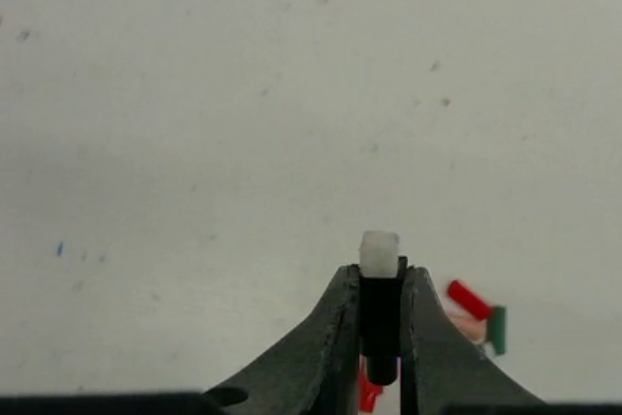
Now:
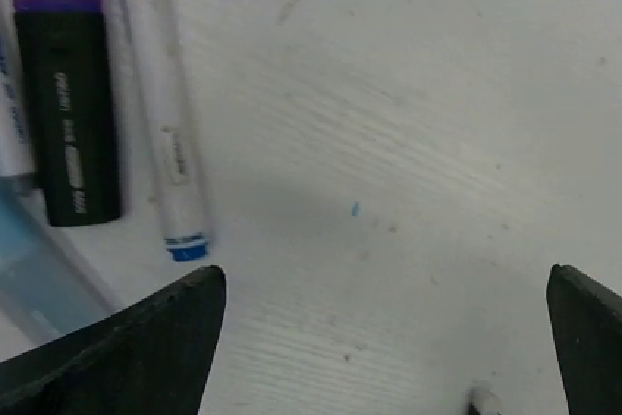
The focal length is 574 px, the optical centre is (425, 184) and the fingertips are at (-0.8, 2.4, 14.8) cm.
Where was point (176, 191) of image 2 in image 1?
out of view
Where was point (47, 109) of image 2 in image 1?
out of view
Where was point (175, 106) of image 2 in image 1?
out of view
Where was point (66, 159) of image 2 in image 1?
out of view
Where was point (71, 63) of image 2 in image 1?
out of view
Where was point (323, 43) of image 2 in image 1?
out of view
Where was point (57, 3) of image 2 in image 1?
out of view
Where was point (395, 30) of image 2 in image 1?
[65, 98]
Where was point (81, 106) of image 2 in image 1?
out of view
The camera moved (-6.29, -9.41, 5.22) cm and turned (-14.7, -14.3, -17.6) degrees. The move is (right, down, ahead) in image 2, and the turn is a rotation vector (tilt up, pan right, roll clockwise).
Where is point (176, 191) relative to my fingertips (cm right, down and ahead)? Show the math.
Same point in image 1: out of view, so can't triangulate
Depth ~ 20.9 cm
Right of the camera = (x - centre x) * depth / focal length = (176 - 425) * 20.9 / 574 = -9.1 cm
Down from the camera = (y - centre y) * depth / focal length = (191 - 184) * 20.9 / 574 = 0.3 cm
From the fingertips = (right, down, depth) - fingertips = (-9.1, 0.3, 20.9) - (-0.8, 2.4, 14.8) = (-8.3, -2.1, 6.1) cm
Between the fingers? no
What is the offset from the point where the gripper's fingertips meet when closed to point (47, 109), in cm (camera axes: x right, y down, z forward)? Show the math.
Same point in image 1: out of view, so can't triangulate
Depth ~ 18.9 cm
Right of the camera ~ -12.6 cm
Down from the camera ~ -2.5 cm
From the fingertips = (right, down, depth) - fingertips = (-12.6, -2.5, 18.9) - (-0.8, 2.4, 14.8) = (-11.8, -4.9, 4.1) cm
Between the fingers? no
